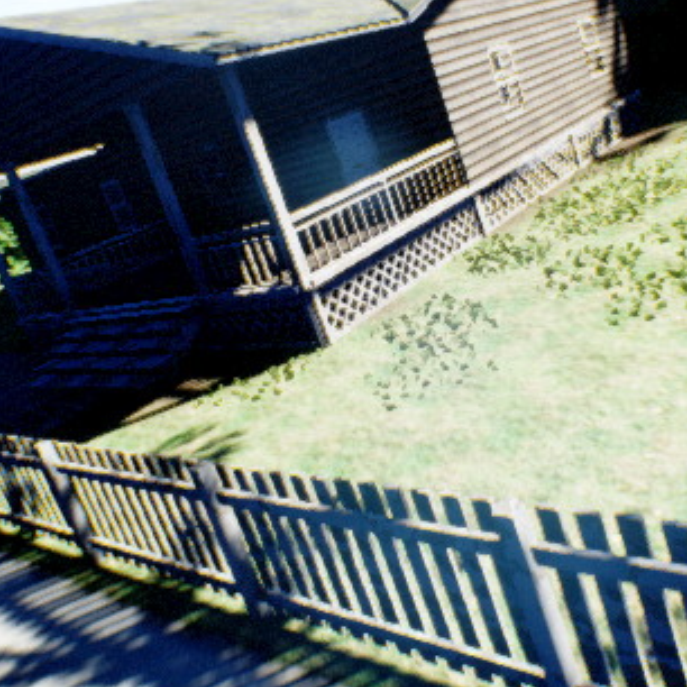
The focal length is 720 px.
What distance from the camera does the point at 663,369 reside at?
22.4 ft

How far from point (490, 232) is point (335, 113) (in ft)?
14.1

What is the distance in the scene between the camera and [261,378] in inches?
428

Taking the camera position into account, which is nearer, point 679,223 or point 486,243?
point 679,223

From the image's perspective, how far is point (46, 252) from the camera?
617 inches

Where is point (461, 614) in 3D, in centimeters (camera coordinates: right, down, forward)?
(66, 145, 414)

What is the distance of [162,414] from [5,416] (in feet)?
15.6

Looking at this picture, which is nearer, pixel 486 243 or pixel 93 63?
pixel 93 63

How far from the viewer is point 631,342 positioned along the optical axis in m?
7.60

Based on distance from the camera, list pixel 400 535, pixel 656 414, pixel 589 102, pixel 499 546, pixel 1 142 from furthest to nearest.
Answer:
pixel 589 102, pixel 1 142, pixel 656 414, pixel 400 535, pixel 499 546

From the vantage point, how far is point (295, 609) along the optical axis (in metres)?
5.25

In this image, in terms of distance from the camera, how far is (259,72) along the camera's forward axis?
13.5 meters

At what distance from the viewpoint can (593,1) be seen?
1860cm

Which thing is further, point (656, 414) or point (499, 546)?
point (656, 414)

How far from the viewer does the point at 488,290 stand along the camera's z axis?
1097cm

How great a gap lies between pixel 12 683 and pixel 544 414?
4829 millimetres

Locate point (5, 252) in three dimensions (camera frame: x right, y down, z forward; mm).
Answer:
(-15232, -4360, 33322)

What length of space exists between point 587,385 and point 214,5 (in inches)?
429

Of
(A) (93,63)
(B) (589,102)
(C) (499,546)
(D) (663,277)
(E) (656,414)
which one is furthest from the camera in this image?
(B) (589,102)

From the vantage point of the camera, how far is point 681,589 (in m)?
3.03

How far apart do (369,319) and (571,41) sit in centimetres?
1090

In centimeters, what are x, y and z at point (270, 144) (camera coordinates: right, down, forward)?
(-174, -487, 1698)

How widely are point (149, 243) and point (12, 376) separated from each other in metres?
6.38
